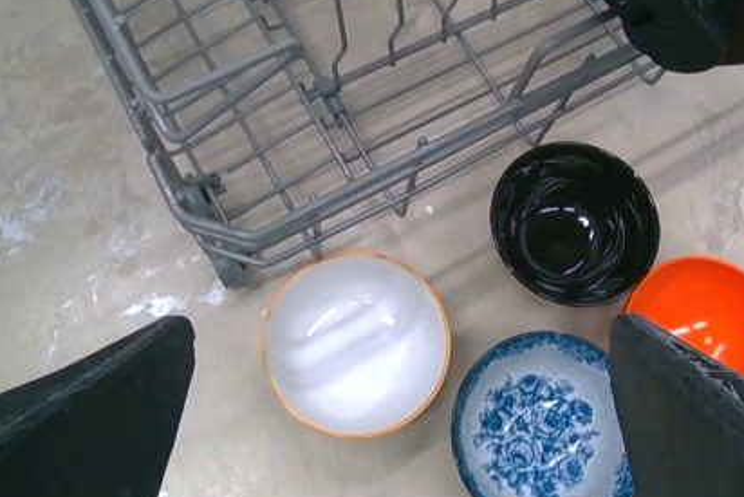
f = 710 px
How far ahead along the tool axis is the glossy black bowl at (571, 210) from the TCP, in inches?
10.0 inches
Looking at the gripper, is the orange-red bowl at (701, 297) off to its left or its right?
right
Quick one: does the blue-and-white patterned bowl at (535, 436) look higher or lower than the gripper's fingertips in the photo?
lower
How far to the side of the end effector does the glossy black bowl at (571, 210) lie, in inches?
4.1 inches to the right
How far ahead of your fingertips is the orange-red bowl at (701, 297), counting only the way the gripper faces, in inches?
7.6 inches
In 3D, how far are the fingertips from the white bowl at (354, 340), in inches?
12.5 inches
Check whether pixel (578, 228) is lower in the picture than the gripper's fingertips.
no
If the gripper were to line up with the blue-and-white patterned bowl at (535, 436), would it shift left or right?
right
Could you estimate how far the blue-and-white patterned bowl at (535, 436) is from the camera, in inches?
18.0 inches
